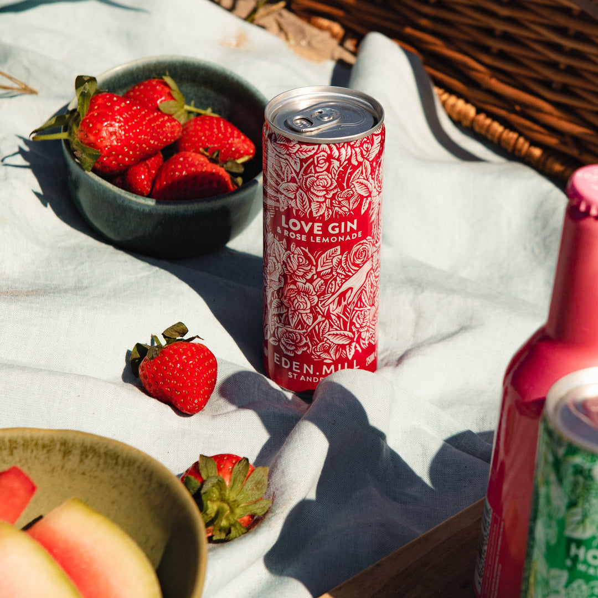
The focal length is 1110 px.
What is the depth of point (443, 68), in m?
0.714
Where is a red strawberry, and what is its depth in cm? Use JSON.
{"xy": [111, 129], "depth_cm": 52.9}
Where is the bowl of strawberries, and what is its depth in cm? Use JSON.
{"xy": [163, 155], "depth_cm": 57.9}
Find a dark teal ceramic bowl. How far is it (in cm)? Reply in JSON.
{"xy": [177, 216], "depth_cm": 54.3}
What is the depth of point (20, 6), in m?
0.659
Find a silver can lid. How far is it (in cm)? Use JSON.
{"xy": [324, 114], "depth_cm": 47.7}
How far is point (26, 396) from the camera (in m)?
0.464
